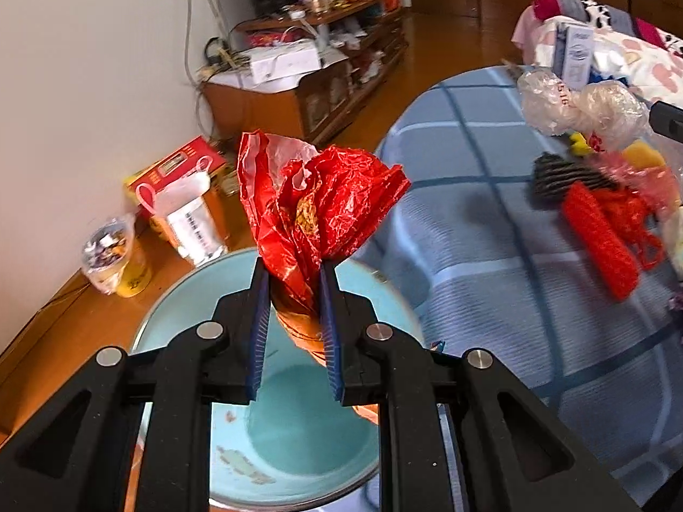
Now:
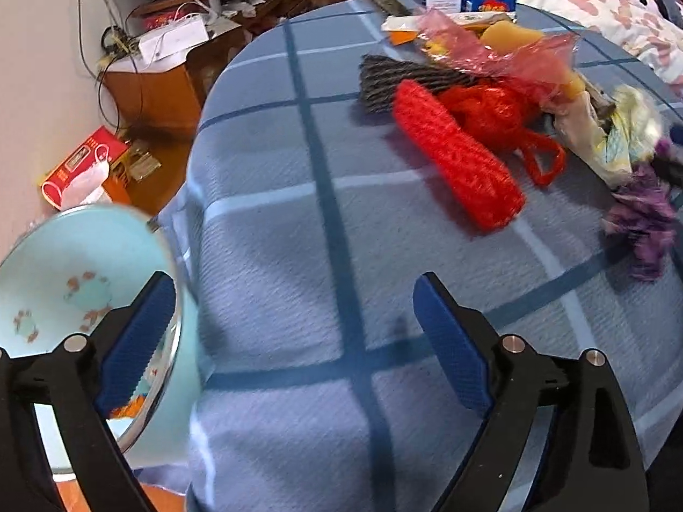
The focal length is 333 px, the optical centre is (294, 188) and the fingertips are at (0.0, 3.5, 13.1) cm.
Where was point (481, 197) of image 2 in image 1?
[621, 279]
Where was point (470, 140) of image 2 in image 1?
[615, 236]
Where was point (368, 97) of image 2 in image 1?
[545, 188]
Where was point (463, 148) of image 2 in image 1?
[612, 243]
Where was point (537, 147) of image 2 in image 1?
[648, 243]
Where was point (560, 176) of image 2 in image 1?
[656, 265]
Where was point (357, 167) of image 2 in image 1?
[543, 247]
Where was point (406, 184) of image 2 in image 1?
[572, 262]
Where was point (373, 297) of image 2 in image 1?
[566, 343]
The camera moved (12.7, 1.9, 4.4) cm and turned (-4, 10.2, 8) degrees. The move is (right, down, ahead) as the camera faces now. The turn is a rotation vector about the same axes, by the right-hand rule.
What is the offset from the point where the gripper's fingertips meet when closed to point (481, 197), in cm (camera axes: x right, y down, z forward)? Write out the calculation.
In image 1: (621, 279)
Lens distortion: too large to triangulate
Estimated depth ≈ 14.8 cm
Right of the camera ≈ 9.4 cm
Down from the camera ≈ 0.5 cm
Offset = (right, down, depth) - fingertips = (9.4, 0.5, 14.8) - (0.0, 3.5, 13.1) = (9.4, -3.0, 1.7) cm
Is that point where the fingertips would close? no
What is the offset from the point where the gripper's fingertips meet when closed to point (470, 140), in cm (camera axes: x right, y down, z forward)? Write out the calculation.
In image 1: (615, 236)
Lens distortion: too large to triangulate
Estimated depth ≈ 16.8 cm
Right of the camera ≈ 9.9 cm
Down from the camera ≈ -2.7 cm
Offset = (right, down, depth) - fingertips = (9.9, -2.7, 16.8) - (0.0, 3.5, 13.1) = (9.9, -6.2, 3.7) cm
Is that point where the fingertips would close? no
